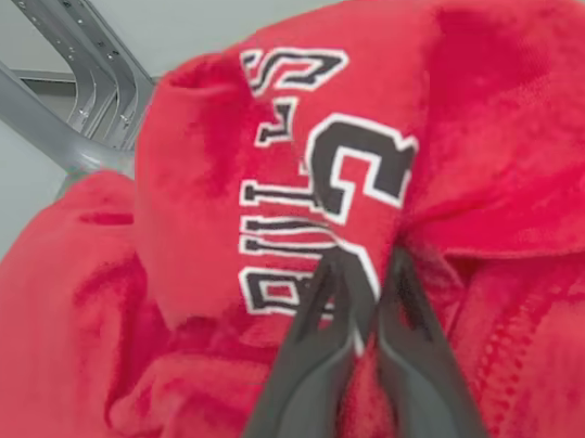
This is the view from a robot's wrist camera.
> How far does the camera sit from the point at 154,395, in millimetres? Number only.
133
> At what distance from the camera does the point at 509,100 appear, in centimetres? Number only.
10.2
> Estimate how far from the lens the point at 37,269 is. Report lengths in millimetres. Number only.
167
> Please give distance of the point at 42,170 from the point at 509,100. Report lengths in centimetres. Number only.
63.7
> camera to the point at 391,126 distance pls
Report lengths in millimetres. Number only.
98
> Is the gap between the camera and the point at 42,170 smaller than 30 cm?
No.
